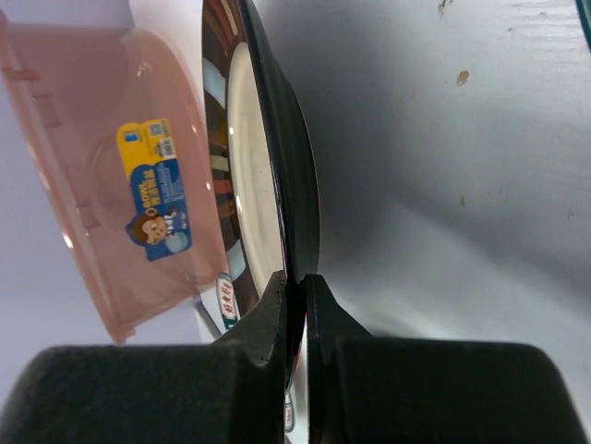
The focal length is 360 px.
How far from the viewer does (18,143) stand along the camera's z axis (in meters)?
0.546

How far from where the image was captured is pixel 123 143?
0.339 meters

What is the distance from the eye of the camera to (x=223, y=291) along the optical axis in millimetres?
480

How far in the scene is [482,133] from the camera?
13.2cm

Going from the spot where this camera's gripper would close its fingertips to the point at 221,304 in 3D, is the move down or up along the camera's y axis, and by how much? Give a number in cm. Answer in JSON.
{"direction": "down", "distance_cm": 8.7}

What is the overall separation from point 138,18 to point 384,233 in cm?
50.1

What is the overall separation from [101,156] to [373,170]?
0.263m

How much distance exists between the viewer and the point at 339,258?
242 mm

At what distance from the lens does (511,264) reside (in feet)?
0.452

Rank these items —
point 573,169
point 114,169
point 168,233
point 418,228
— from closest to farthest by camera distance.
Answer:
point 573,169 → point 418,228 → point 114,169 → point 168,233

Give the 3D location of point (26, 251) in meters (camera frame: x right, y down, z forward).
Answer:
(-0.462, 0.045, 0.606)

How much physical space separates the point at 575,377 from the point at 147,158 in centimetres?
35.5

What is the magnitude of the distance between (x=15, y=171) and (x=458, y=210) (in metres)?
0.654

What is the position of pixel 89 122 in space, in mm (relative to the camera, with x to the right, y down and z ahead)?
(-189, -91, 322)

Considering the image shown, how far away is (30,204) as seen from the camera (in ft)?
1.919

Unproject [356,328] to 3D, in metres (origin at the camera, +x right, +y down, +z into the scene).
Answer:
(0.014, 0.025, 0.088)

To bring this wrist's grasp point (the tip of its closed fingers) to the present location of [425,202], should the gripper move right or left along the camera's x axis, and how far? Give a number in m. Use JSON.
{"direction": "right", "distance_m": 0.059}

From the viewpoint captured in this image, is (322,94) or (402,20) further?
(322,94)

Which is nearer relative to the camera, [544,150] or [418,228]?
[544,150]

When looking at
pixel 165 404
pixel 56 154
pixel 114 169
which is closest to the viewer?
pixel 165 404

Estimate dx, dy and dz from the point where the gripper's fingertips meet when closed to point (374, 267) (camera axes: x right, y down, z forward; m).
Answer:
(0.045, 0.002, 0.064)

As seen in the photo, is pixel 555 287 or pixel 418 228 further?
pixel 418 228

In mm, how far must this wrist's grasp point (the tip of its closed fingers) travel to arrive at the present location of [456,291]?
75

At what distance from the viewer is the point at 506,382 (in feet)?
0.105

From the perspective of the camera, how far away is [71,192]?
1.044ft

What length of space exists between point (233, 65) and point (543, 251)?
20.9cm

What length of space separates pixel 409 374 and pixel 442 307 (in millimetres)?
156
